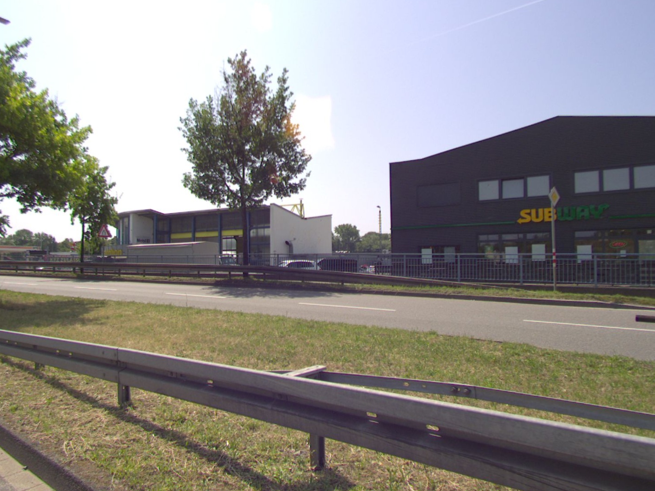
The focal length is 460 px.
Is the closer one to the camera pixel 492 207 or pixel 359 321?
pixel 359 321

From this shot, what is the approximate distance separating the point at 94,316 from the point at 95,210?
56.6 feet

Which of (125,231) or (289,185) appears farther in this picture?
(125,231)

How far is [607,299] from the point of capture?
12.5 m

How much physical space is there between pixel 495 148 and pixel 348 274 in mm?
13486

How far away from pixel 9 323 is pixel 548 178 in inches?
948

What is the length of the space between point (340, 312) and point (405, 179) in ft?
58.8

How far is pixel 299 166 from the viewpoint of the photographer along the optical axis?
2053 centimetres

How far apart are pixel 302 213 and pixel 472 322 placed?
32.9 metres

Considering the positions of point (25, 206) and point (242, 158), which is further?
point (242, 158)

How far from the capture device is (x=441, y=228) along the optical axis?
87.9 ft

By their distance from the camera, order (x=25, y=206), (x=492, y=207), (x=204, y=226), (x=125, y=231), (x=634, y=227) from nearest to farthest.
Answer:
(x=25, y=206)
(x=634, y=227)
(x=492, y=207)
(x=204, y=226)
(x=125, y=231)

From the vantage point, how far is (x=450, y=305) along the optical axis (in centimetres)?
1248

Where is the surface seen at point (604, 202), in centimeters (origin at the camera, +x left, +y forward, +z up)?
(-1319, 2325, 202)

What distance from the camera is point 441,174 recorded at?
2687 centimetres

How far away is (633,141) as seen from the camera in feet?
74.8

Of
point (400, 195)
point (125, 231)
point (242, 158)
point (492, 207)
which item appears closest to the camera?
point (242, 158)

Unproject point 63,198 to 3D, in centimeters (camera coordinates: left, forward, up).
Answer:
(762, 1275, 132)

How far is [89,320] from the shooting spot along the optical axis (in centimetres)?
928

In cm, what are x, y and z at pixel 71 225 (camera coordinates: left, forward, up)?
(1588, 2750, 121)

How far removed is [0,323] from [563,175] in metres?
24.4

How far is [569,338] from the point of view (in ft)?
26.0

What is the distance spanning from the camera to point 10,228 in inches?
1271
